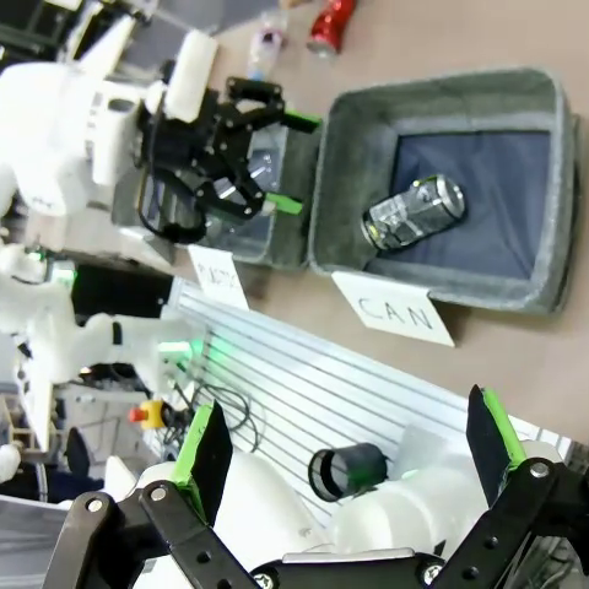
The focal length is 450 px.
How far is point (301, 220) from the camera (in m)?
0.62
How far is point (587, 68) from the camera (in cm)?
40.5
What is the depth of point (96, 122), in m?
0.33
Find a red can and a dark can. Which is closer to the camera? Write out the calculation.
Red can: pixel (324, 43), depth ~ 64.8 cm
Dark can: pixel (431, 205), depth ~ 47.0 cm
Comparison: 47.0 < 64.8
Closer to the camera: dark can
